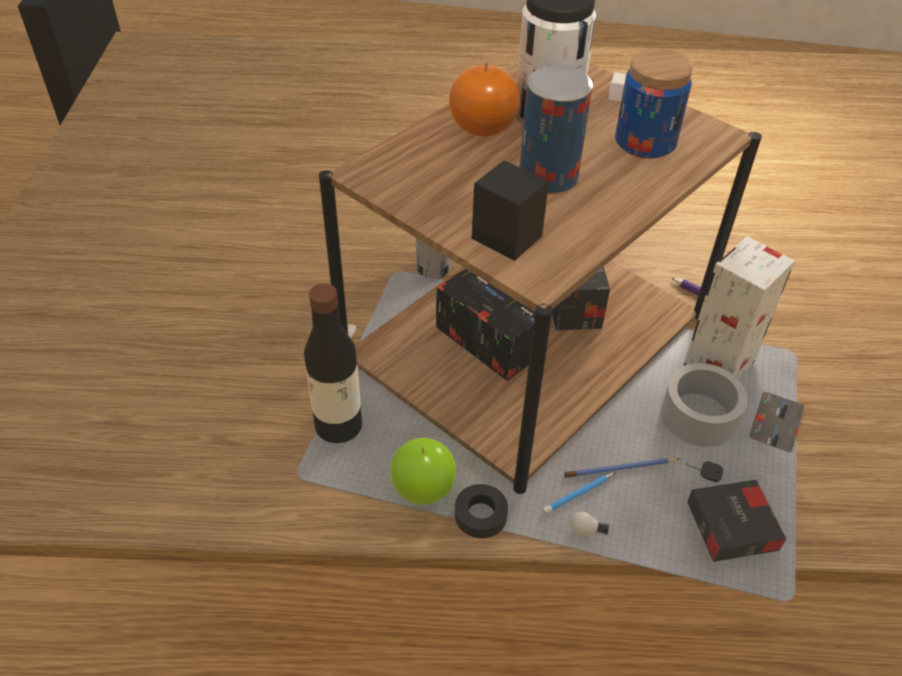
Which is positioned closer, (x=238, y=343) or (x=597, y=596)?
(x=238, y=343)

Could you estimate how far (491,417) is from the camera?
3.654 ft

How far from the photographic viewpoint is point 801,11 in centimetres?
367.7

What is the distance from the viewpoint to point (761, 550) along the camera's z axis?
992mm

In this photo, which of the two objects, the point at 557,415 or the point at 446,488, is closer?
the point at 446,488

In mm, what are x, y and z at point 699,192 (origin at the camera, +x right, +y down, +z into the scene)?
(415, -243, 1467)

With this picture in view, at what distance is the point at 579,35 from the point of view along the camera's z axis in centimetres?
94.5

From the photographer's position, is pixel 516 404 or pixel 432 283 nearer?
pixel 516 404

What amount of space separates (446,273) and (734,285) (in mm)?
427

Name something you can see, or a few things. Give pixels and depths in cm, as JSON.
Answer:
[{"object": "bulb", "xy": [587, 525], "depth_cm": 99.3}, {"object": "bottle", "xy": [331, 370], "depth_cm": 99.5}]

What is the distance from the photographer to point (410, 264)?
1330 mm

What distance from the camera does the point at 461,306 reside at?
1.144m

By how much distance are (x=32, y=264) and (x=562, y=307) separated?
0.791m

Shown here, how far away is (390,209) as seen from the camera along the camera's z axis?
933mm

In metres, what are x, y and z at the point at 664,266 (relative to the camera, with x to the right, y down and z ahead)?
(0.326, -0.109, 1.338)

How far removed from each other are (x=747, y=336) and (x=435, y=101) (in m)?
0.816

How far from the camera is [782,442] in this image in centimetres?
110.8

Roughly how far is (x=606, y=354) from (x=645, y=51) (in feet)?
1.335
